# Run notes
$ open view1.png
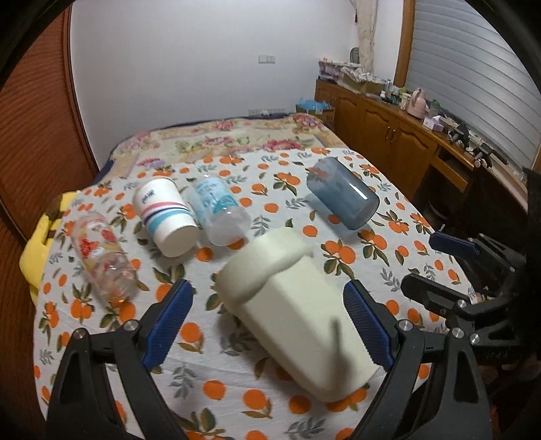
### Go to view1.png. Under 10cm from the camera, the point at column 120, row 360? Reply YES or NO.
YES

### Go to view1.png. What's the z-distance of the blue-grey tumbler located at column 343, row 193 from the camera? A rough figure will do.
Looks like 26cm.

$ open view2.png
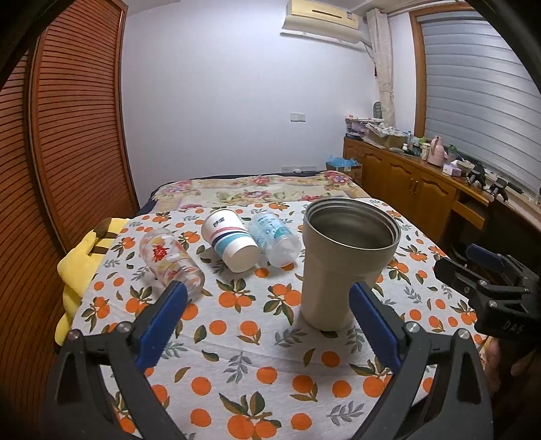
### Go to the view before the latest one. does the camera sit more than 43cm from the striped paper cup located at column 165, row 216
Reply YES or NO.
NO

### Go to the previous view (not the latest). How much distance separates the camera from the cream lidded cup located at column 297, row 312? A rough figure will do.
Around 13cm.

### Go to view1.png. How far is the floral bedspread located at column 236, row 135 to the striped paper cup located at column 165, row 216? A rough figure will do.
Around 103cm, point to point.

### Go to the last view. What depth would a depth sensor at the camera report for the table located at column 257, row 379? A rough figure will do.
It's roughly 17cm from the lens.

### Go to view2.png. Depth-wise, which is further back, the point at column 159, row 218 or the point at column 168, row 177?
The point at column 168, row 177.

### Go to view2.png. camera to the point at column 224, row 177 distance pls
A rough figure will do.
About 151cm from the camera.

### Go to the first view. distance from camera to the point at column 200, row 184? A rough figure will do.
The point at column 200, row 184 sits about 25cm away.

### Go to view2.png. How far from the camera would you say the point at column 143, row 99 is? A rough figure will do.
Approximately 157cm.

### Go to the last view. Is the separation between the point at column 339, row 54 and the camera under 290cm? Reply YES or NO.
YES

